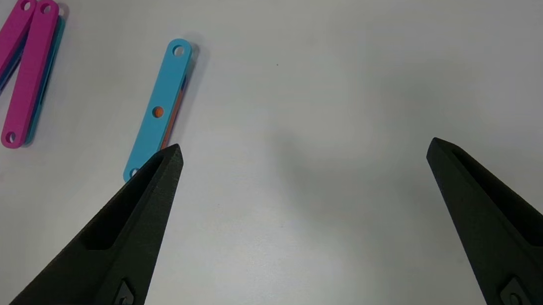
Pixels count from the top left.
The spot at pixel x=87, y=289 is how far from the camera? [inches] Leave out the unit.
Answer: 2.6
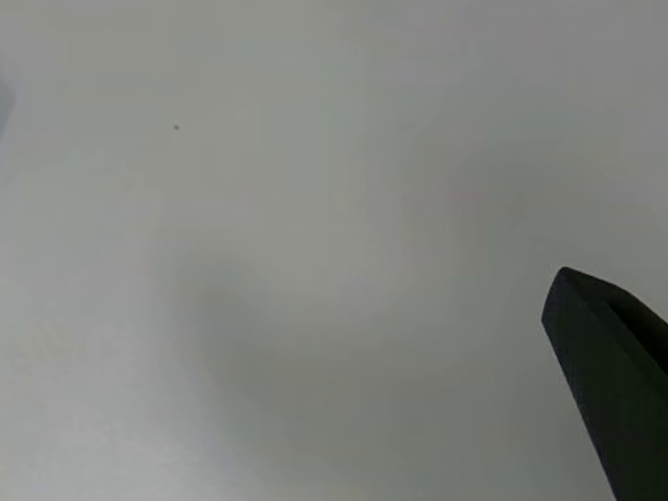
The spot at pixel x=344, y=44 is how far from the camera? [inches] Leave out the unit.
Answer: 11.2
